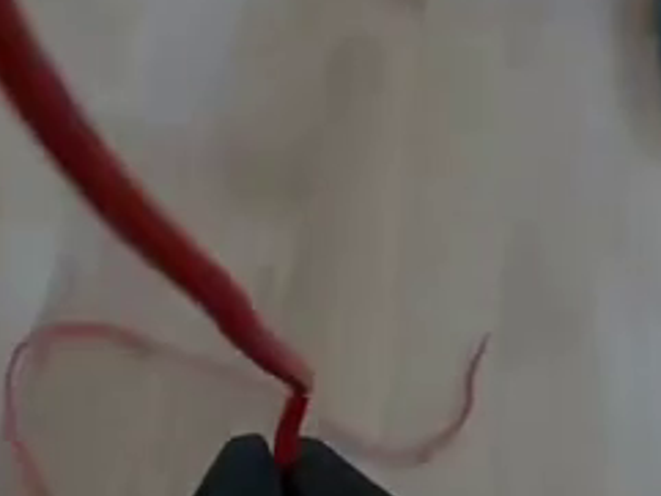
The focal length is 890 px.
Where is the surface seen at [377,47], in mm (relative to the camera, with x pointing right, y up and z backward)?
(19, 92, -429)

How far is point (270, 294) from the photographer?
1.097 feet

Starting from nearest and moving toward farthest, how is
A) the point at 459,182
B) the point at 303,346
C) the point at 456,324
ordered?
the point at 303,346 < the point at 456,324 < the point at 459,182

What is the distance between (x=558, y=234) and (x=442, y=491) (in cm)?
13.8

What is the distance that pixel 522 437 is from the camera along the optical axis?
0.339 m

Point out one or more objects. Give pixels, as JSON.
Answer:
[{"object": "red wire", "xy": [105, 174]}]

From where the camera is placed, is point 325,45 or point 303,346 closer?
point 303,346

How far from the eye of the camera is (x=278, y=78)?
397mm

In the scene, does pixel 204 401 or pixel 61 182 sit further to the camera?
pixel 61 182

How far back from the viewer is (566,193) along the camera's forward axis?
0.418m

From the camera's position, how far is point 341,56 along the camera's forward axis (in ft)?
1.371

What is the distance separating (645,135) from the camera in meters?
0.459

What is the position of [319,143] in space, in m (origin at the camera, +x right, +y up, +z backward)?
(-0.006, 0.043, -0.385)

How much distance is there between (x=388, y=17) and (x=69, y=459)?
0.880ft

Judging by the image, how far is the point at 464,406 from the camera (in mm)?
338

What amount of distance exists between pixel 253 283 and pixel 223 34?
12.8 cm

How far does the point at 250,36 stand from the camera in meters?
0.405

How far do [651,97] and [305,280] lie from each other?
229 millimetres
